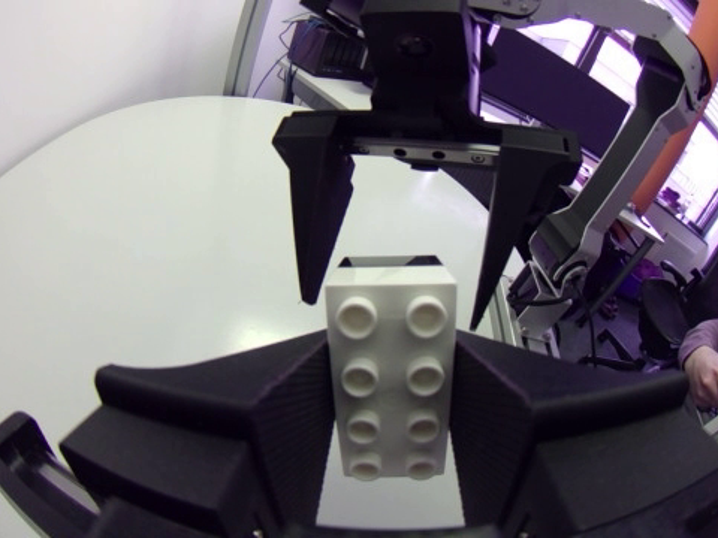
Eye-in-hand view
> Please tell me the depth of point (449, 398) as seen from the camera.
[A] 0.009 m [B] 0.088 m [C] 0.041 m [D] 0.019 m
[B] 0.088 m
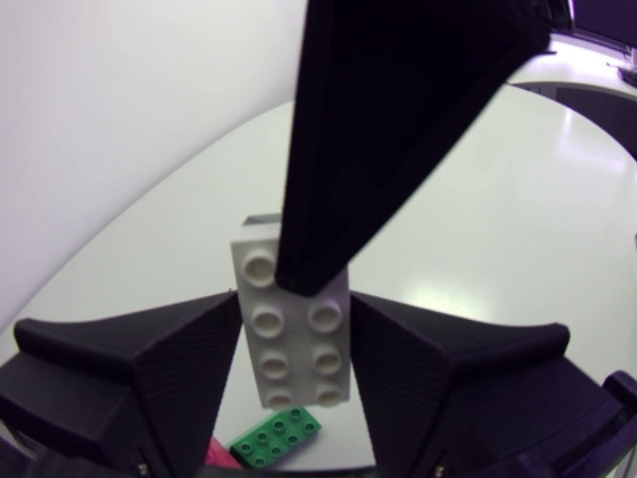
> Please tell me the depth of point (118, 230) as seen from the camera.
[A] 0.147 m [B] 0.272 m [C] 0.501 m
[C] 0.501 m
